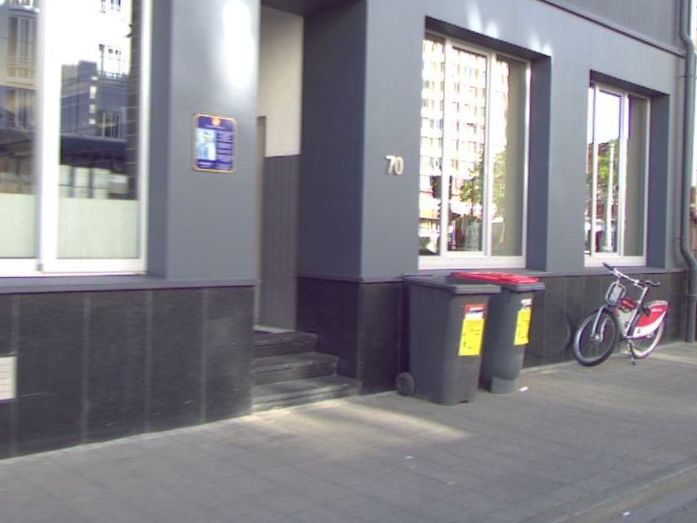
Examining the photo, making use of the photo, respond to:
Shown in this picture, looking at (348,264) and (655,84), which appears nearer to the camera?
(348,264)

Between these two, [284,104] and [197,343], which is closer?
[197,343]

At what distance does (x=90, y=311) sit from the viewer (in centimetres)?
498

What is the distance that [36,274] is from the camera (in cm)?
498

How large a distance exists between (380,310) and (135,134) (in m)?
2.72

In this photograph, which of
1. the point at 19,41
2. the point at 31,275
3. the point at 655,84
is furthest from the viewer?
the point at 655,84

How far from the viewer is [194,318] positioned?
5633 mm

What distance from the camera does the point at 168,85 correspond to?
18.3ft

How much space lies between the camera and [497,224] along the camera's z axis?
397 inches

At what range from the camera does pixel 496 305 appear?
7.62m

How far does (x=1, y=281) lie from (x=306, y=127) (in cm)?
370

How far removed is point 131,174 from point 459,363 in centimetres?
313

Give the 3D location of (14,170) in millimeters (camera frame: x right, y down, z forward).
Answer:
(-3575, -931, 8326)

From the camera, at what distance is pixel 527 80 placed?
9.66 metres

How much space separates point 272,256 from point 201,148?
2416 millimetres

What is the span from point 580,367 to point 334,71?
414 centimetres

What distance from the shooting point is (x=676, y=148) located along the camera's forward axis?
39.9ft

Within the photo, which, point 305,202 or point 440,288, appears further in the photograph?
point 305,202

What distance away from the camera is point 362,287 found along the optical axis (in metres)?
7.15

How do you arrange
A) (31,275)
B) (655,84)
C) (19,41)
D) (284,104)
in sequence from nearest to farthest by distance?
(31,275) → (19,41) → (284,104) → (655,84)

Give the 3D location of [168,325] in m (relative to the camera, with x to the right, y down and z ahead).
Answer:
(-1.24, 0.42, 5.49)

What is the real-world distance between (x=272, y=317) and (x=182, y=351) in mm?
2491

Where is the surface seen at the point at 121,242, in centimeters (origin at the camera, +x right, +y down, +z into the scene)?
(-160, -13, 561)
